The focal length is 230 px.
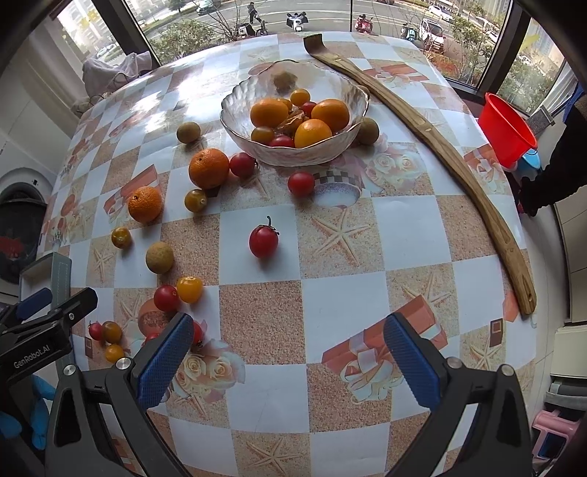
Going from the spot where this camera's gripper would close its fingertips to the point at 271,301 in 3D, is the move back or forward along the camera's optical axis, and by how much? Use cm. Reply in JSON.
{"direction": "forward", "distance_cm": 3.9}

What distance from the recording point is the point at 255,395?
149 millimetres

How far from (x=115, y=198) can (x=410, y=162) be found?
0.341 meters

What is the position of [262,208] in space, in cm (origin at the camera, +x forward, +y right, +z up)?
(18.9, -2.2, 3.6)

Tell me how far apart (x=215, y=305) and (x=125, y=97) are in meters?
0.475

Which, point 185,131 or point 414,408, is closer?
point 414,408

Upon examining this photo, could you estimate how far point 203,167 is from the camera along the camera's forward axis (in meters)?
0.173

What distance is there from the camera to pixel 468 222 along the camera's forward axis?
0.163 meters

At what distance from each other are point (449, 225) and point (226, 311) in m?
0.207

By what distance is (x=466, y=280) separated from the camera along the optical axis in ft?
0.494

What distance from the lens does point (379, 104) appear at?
20.9 centimetres

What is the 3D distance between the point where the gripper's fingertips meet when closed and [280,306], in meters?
0.038

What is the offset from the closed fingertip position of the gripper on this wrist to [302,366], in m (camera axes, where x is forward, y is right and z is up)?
(0.023, 0.009, -0.049)

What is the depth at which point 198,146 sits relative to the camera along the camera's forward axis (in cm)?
21.9

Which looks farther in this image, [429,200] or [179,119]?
[179,119]

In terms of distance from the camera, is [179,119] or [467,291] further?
[179,119]

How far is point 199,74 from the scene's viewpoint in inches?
10.55

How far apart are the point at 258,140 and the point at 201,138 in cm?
8.5

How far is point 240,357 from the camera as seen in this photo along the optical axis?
0.520 feet

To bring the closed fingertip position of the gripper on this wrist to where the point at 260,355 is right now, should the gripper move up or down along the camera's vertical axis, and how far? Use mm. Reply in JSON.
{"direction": "down", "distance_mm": 43}

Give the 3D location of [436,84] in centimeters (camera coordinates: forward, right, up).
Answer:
(20.9, 21.9, 24.5)

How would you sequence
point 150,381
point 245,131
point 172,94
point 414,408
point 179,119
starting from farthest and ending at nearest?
point 172,94 > point 179,119 > point 245,131 > point 414,408 > point 150,381

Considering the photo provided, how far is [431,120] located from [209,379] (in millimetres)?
354

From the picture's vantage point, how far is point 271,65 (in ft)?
0.567

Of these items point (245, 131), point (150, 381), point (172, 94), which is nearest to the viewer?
point (150, 381)

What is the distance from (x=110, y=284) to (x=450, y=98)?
19.51 inches

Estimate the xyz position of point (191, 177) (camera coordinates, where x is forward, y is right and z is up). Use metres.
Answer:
(0.179, -0.085, 0.065)
